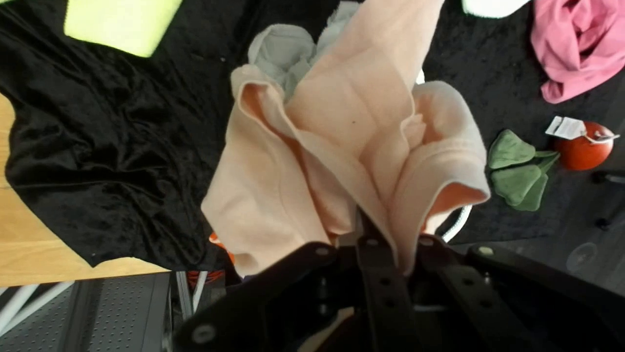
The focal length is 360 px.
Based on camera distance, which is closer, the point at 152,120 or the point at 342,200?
the point at 342,200

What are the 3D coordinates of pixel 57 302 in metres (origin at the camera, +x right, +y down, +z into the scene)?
(-0.830, 0.404, 1.161)

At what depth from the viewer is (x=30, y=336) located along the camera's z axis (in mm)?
1051

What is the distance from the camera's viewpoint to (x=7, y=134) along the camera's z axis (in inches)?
16.08

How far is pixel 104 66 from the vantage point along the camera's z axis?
0.397 meters

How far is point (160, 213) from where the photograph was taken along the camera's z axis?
0.489m

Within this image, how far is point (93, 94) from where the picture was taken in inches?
16.00

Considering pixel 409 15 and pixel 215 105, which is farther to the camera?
pixel 215 105

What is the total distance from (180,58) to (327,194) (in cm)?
33.6

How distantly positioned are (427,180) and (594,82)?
1.783 ft

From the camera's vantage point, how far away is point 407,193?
0.480 feet

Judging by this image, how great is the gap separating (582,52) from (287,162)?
0.558 meters

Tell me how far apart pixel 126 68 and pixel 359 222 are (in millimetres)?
369

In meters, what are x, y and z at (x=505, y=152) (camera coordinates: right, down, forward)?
(0.311, -0.042, 0.581)

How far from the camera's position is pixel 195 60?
42.4 cm

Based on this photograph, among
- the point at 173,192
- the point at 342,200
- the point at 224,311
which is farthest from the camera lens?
the point at 173,192

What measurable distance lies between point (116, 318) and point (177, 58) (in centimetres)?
106.8

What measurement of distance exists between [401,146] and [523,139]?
1.774 feet

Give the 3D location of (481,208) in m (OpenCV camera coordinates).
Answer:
(0.301, 0.055, 0.645)

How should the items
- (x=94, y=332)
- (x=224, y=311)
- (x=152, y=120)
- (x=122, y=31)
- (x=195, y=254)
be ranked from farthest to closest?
1. (x=94, y=332)
2. (x=195, y=254)
3. (x=152, y=120)
4. (x=122, y=31)
5. (x=224, y=311)

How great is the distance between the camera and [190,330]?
8.5 centimetres

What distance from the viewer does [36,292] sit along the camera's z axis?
115.7 cm

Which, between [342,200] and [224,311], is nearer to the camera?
[224,311]
